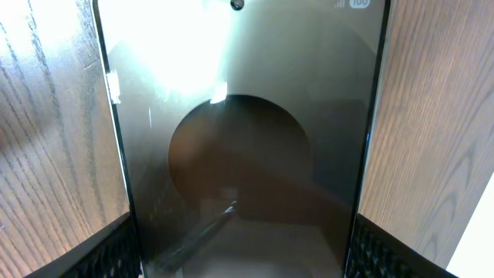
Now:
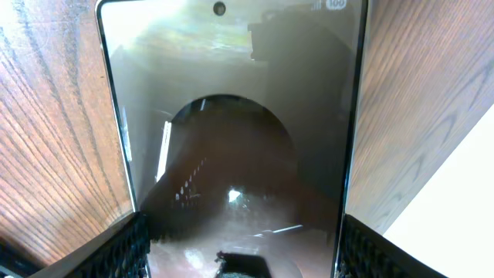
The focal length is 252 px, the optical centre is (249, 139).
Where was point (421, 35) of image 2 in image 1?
[397, 141]
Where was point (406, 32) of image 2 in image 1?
[384, 141]
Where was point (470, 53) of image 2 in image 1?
[446, 146]
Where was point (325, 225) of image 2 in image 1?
moved
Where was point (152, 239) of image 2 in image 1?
moved
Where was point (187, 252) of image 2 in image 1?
out of view
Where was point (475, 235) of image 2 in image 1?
out of view
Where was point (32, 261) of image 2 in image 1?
out of view
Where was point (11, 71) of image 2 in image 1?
[77, 212]
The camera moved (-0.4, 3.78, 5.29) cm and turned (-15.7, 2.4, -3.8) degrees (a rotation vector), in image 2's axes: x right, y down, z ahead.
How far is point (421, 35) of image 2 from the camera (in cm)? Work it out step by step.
Same point in image 1: (397, 141)
Lens distortion: small
Corrected for the turn = (397, 141) rotated by (15.7, -2.4, 3.8) degrees = (389, 81)
Shift in y = 81 - 35 = 46 px
Pixels from centre = 81 - 139 = -58 px
Depth = (focal length * move down - pixels from centre * move ahead) / shift = (252 * 3.78 - (-58) * 5.29) / 46 = (952.56 - (-306.82)) / 46 = 1259.38 / 46 = 27.4 cm
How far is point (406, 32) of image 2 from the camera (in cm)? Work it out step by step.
Same point in image 1: (384, 141)
Lens distortion: small
Corrected for the turn = (384, 141) rotated by (15.7, -2.4, 3.8) degrees = (376, 80)
Shift in y = 80 - 32 = 48 px
Pixels from centre = 80 - 139 = -59 px
Depth = (focal length * move down - pixels from centre * move ahead) / shift = (252 * 3.78 - (-59) * 5.29) / 48 = (952.56 - (-312.11)) / 48 = 1264.67 / 48 = 26.3 cm
